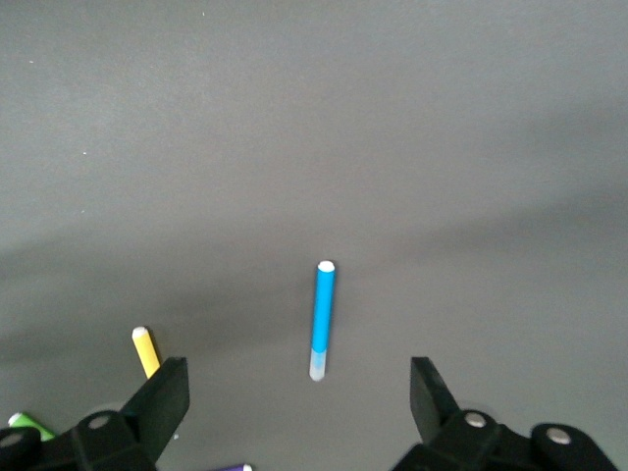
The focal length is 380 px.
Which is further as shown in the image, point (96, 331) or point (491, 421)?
point (96, 331)

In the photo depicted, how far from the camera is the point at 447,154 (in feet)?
1.065

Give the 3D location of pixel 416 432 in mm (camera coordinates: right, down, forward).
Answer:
(114, 223, 430)

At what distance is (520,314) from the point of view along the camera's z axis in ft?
1.219

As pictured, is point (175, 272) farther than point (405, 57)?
Yes

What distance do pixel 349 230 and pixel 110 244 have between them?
0.236m

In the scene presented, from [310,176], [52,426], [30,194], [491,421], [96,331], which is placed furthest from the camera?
[52,426]

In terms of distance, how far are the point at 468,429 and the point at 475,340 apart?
31.4 centimetres

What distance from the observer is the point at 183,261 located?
14.74 inches

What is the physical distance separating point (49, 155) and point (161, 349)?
22.2 cm

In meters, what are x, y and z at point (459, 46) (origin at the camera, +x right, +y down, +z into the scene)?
(0.113, -0.150, 0.296)

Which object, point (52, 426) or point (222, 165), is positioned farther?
point (52, 426)

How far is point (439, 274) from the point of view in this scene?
362 mm

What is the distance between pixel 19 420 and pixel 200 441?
0.219m

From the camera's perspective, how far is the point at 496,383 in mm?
401

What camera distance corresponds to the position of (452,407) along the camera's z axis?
0.376ft

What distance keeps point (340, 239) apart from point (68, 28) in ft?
0.952

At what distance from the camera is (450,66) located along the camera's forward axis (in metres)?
0.302

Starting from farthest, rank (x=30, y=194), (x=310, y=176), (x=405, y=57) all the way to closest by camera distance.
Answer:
(x=30, y=194) > (x=310, y=176) > (x=405, y=57)

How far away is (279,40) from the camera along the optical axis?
0.303 metres

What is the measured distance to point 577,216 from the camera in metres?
0.336

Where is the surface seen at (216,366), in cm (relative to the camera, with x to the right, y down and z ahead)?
(-11.0, 14.2, 41.5)

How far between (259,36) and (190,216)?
0.168 m
